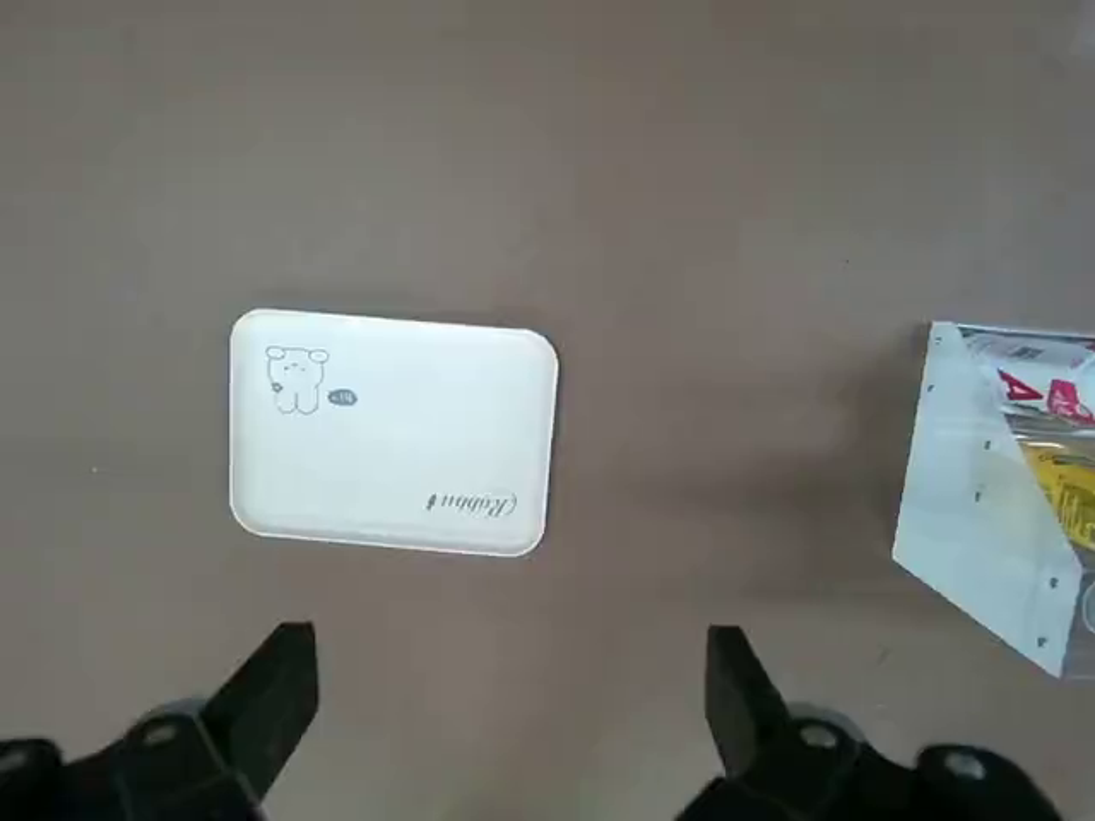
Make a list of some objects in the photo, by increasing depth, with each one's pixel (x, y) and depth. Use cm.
- snack package: [1047, 375], 49.3 cm
- white rectangular tray: [976, 525], 53.6 cm
- white rectangular tray: [344, 428], 64.0 cm

